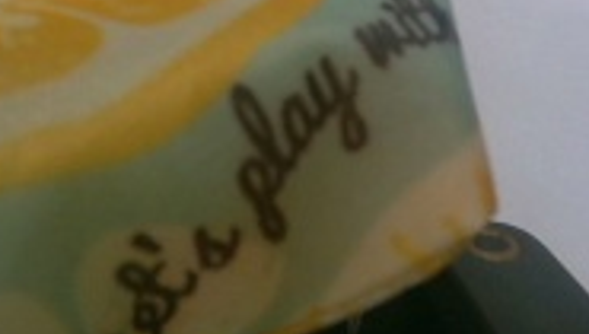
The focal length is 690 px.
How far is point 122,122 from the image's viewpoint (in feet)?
0.21

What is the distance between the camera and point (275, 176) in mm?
66

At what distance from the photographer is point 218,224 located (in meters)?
0.07

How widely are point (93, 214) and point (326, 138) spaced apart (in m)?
0.02

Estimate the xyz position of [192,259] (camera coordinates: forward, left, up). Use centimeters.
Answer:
(6.4, 0.9, -0.8)

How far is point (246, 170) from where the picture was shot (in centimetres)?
6.5

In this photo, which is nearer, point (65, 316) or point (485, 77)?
point (65, 316)

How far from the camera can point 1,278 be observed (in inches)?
2.39

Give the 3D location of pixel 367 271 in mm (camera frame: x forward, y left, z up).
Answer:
(73, -8, -11)

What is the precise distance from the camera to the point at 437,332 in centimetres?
7.6

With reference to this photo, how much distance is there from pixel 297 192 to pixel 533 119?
5.21 inches

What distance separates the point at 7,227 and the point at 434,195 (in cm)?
4.4

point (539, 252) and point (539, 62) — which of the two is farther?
point (539, 62)

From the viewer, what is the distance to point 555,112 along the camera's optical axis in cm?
18.4

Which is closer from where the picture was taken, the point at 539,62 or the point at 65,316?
the point at 65,316

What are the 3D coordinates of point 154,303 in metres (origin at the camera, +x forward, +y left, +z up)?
(0.063, 0.013, -0.012)

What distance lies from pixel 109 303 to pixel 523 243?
4.6cm

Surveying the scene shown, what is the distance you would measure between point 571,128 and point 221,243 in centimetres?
14.3

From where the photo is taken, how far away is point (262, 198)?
0.07m

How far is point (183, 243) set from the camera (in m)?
0.06
